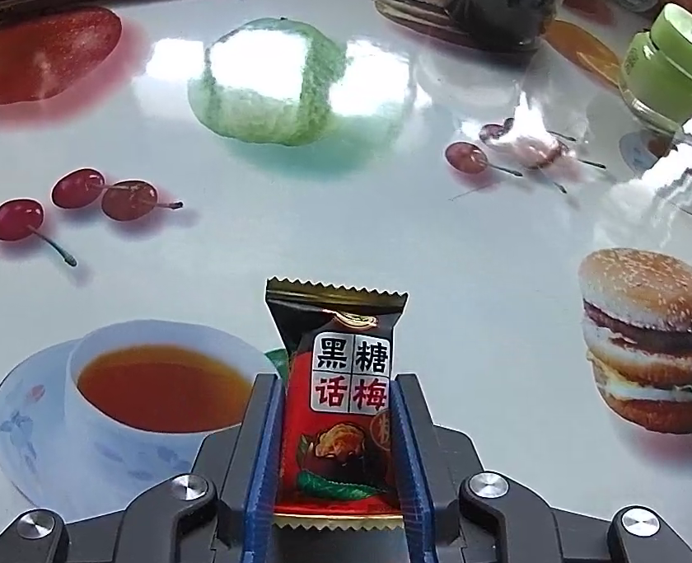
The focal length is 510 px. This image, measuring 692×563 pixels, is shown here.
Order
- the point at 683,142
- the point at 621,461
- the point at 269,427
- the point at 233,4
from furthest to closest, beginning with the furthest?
the point at 683,142 > the point at 233,4 > the point at 621,461 > the point at 269,427

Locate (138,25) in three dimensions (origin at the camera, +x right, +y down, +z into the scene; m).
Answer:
(-0.099, -0.122, 0.207)

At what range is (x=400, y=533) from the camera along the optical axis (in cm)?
12.3

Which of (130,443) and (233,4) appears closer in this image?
(130,443)

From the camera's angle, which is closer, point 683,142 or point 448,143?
point 448,143

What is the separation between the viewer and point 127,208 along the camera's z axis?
0.515 ft

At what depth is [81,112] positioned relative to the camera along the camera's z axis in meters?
0.174

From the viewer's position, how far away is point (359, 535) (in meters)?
0.122

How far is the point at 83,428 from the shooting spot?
120 mm

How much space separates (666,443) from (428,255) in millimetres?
114

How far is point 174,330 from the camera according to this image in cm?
14.0

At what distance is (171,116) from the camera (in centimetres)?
18.1

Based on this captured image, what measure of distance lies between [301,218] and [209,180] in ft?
0.115

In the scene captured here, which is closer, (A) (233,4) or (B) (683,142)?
(A) (233,4)

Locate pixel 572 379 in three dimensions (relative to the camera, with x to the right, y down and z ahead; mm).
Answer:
(77, 34, 158)

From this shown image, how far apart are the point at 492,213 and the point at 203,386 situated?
122 mm

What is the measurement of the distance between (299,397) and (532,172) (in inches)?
5.79

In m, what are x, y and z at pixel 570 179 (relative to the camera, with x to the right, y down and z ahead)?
(0.101, -0.045, 0.209)

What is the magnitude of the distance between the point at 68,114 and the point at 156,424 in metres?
0.129

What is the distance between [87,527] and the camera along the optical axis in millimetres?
70

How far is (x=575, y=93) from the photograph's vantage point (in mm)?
249

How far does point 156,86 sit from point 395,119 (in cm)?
10.1

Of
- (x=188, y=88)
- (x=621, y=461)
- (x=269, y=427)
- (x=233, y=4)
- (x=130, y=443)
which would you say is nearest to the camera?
(x=269, y=427)
